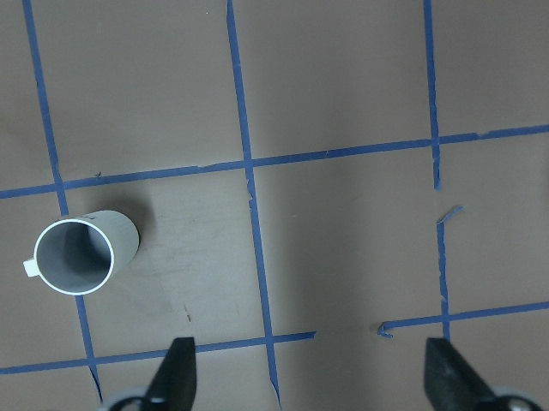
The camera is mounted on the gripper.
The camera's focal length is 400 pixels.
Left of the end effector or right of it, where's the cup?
left

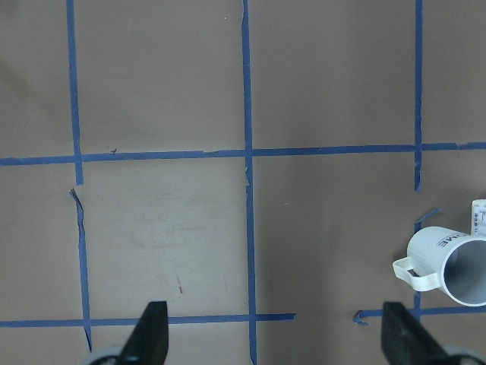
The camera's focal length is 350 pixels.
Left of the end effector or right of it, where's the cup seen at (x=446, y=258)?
right

